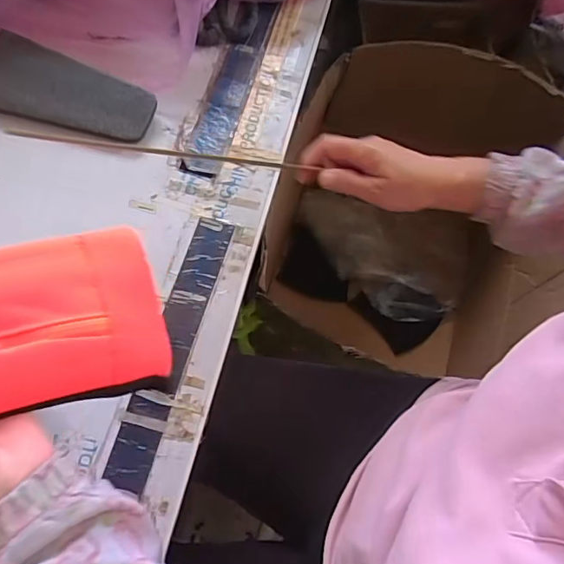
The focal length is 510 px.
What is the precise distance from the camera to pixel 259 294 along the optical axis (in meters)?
0.782

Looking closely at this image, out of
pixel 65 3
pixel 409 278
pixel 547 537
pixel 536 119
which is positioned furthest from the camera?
pixel 409 278

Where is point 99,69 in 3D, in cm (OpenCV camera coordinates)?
(-21.0, -24.3, 56.9)

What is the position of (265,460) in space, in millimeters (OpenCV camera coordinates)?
(-18, 188, 537)

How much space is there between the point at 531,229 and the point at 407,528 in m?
0.279

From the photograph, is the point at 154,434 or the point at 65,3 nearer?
the point at 154,434

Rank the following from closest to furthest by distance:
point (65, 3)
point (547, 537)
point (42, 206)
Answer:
point (547, 537)
point (42, 206)
point (65, 3)

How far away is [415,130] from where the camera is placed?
107.0cm

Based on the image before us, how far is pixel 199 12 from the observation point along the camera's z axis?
0.540 metres

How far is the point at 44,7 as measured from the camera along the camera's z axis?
59.6 cm

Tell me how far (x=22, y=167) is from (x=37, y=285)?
0.956 ft

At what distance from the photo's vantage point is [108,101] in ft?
1.829

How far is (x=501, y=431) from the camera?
308 millimetres

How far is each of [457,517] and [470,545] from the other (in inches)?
0.77

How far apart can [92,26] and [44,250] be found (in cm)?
40.5

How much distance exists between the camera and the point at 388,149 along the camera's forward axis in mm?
470

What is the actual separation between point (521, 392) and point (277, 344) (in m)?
0.631

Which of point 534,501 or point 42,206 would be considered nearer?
point 534,501

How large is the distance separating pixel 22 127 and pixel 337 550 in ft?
1.749

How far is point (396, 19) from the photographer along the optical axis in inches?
53.71

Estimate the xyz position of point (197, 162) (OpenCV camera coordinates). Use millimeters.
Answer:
(-96, -134, 564)

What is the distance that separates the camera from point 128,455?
0.449 meters

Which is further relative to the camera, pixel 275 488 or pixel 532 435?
pixel 275 488
